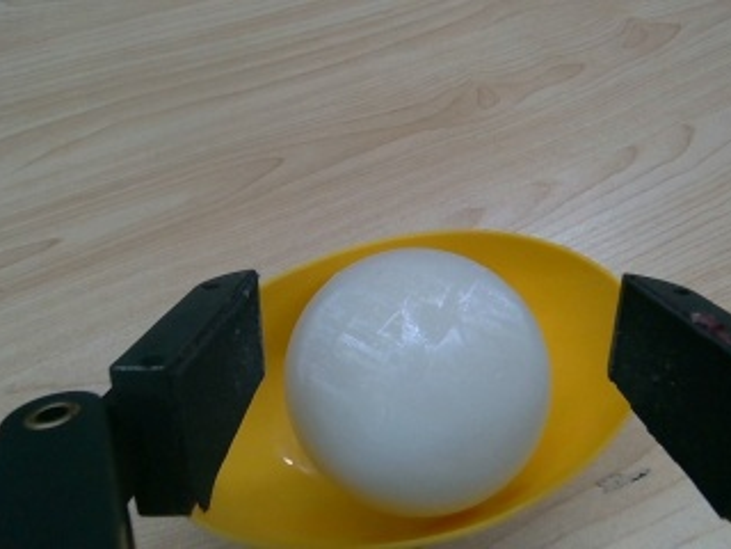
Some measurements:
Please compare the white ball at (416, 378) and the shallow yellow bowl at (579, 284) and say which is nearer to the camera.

the white ball

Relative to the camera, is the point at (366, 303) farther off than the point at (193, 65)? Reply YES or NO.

NO

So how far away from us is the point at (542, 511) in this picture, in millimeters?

about 156 mm

